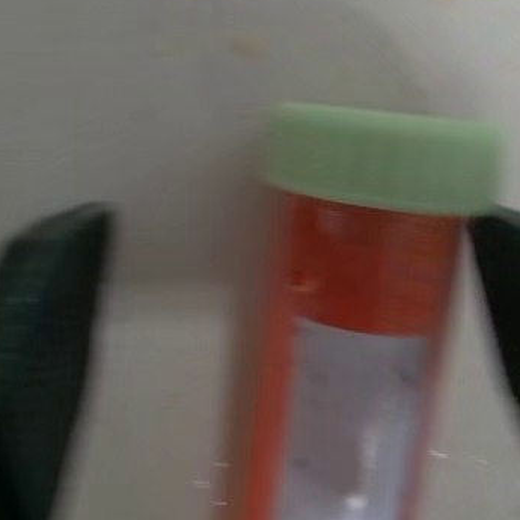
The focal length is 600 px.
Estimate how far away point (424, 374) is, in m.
0.099
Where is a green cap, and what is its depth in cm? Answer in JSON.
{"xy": [376, 159], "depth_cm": 8.6}
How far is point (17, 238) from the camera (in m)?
0.079
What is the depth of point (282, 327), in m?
0.101
